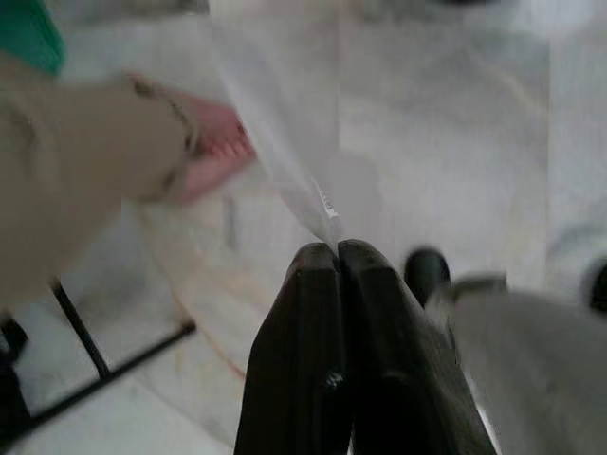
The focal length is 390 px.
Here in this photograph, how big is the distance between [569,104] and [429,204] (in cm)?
26.2

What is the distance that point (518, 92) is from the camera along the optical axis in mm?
604

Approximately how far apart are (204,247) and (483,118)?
528mm

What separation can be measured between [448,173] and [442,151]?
3.8cm

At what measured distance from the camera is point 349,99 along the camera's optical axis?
0.643m

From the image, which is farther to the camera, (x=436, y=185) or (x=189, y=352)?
(x=189, y=352)

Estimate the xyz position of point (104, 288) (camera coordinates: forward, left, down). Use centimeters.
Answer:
(78.8, 41.9, 12.3)

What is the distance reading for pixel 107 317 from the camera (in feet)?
2.592

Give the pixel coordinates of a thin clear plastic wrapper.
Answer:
(285, 161)

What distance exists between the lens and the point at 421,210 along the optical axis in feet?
2.054

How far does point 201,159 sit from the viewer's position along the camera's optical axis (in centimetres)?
62.0

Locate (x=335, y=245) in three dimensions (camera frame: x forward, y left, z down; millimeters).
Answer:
(98, -7, 4)

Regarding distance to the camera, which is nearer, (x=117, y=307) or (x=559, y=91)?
(x=559, y=91)

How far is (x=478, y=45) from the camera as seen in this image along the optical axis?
2.009 feet

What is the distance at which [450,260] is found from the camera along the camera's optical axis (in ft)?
2.024

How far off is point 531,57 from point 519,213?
0.249 m

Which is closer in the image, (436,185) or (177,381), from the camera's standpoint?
(436,185)

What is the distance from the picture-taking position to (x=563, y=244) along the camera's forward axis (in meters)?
0.589
